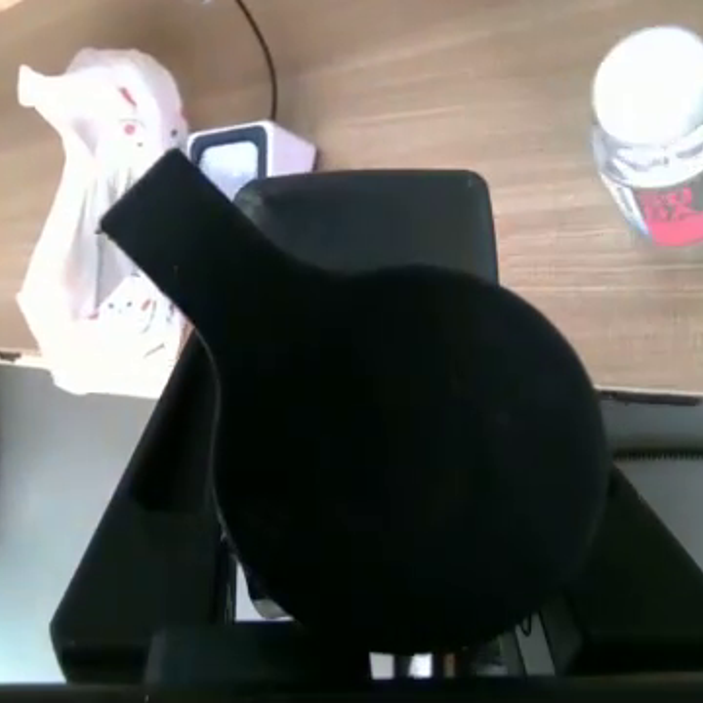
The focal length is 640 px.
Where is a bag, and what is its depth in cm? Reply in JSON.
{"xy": [104, 321], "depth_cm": 54.2}
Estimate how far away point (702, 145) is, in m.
0.240
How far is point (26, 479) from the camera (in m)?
1.879
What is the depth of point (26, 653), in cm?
175.5
